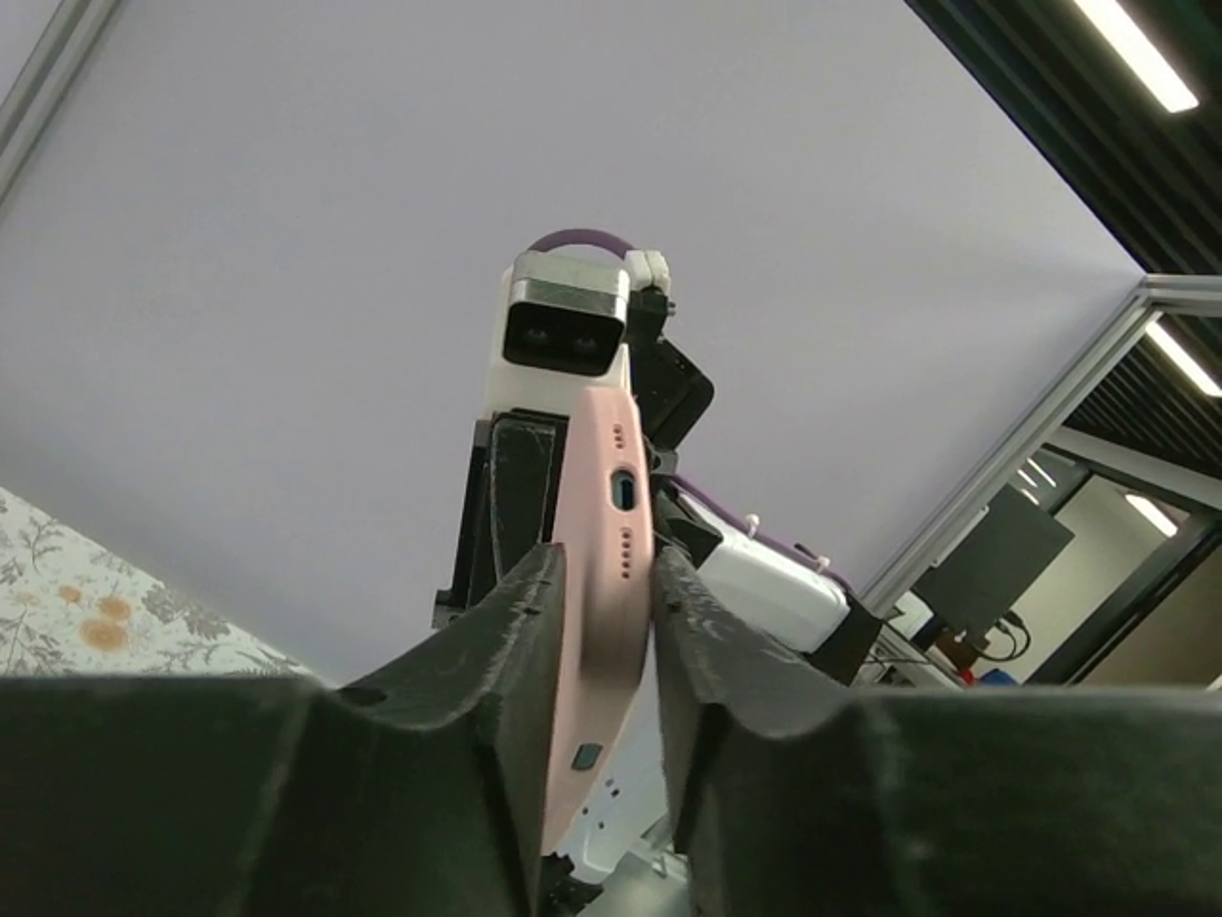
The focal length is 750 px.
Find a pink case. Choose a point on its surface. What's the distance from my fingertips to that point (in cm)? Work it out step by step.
Where the fingertips would meet: at (604, 562), depth ≈ 14.9 cm
Pink case: at (608, 539), depth ≈ 14.5 cm
Ahead = object depth − fingertip depth = 14.5 − 14.9 = -0.4 cm
Right of the fingertips ≈ 0.1 cm
Down from the fingertips ≈ -0.5 cm
Total distance = √(ahead² + right² + down²) = √((-0.4)² + 0.1² + (-0.5)²) = 0.6 cm
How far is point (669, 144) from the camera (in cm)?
76.8
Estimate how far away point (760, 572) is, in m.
0.488
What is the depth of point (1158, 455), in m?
4.801
